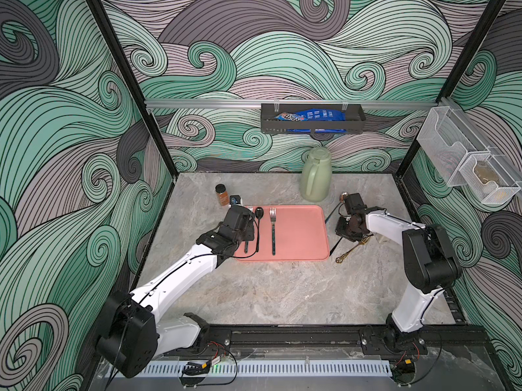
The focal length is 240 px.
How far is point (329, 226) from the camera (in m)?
1.03
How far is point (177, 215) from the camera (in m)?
1.06
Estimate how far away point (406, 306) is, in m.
0.60
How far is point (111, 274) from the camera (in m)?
0.81
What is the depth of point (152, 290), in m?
0.44
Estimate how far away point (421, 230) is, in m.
0.54
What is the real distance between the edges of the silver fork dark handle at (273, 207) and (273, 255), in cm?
21.6
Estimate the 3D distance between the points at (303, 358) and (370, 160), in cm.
93.2
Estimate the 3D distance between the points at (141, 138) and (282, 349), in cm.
95.4
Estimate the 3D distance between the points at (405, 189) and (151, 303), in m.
1.23
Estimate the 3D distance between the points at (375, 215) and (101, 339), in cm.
67.3
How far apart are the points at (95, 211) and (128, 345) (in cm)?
50.8
